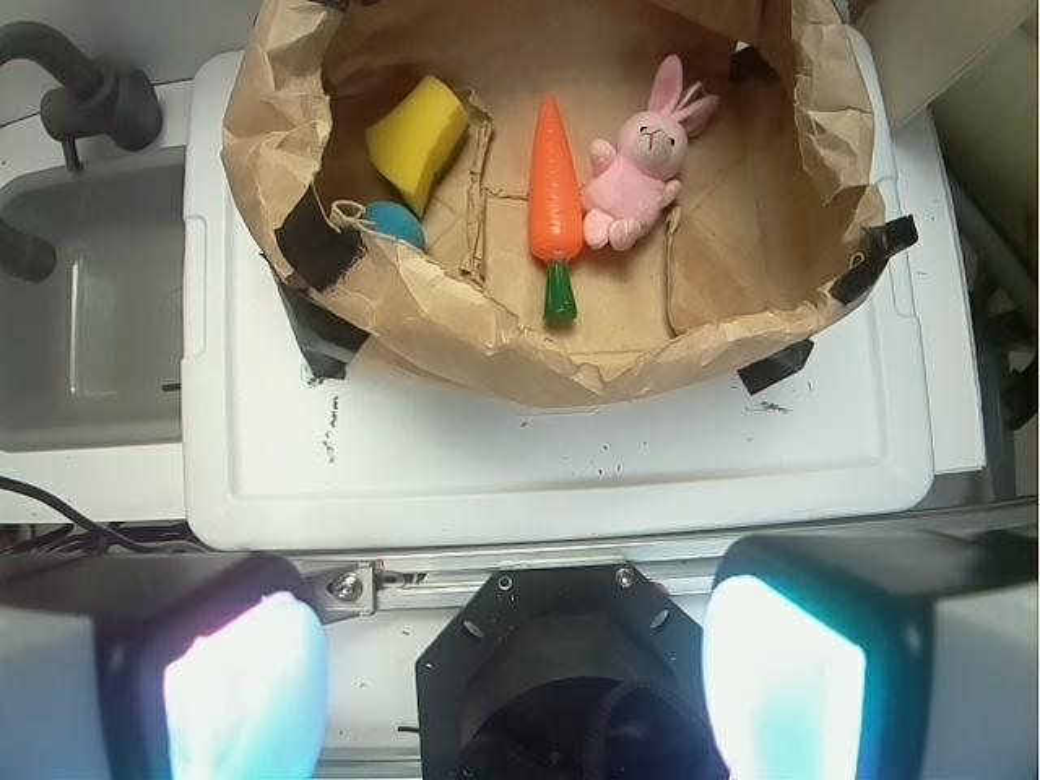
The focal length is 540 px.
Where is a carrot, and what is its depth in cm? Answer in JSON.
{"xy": [554, 179], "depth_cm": 27.9}
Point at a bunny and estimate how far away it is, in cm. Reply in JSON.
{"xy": [642, 168], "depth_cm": 26.6}
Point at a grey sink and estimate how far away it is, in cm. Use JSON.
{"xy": [82, 325], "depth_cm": 33.6}
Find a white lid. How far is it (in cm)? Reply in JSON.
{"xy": [569, 446], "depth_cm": 28.5}
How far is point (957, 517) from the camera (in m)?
0.280
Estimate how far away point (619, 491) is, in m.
0.283
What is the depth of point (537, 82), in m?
0.302
